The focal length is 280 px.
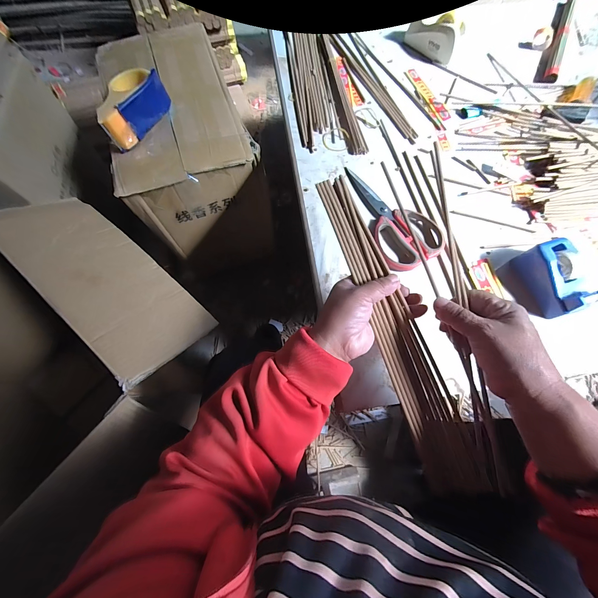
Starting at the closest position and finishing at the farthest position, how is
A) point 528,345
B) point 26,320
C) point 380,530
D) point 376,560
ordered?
point 376,560 → point 380,530 → point 528,345 → point 26,320

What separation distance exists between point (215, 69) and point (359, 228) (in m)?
0.565

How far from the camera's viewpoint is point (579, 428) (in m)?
0.206

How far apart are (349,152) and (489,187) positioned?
0.785 feet

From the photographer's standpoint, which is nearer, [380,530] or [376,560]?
[376,560]

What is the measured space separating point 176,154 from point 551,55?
0.762 m

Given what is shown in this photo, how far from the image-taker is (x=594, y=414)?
0.212 metres

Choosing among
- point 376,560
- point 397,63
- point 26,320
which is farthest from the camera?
point 26,320

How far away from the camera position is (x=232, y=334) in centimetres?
82.4

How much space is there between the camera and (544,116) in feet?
1.650

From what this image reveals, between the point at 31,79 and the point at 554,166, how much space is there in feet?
3.307

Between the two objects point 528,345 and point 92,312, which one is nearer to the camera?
point 528,345

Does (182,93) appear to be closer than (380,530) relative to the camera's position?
No

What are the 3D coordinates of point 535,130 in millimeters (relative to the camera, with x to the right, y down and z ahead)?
(424, -302, 497)

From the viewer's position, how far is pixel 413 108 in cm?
52.0

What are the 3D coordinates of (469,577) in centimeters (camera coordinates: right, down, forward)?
(11.0, 18.1, 18.0)

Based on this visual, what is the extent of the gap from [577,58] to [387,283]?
0.738m

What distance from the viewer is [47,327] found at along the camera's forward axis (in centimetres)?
73.8

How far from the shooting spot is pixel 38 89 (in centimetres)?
59.8

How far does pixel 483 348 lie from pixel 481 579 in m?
0.161

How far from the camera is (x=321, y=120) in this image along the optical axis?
50.4 cm

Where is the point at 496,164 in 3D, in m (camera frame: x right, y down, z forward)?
(0.333, -0.226, 0.466)

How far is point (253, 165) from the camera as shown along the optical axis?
56.2 cm
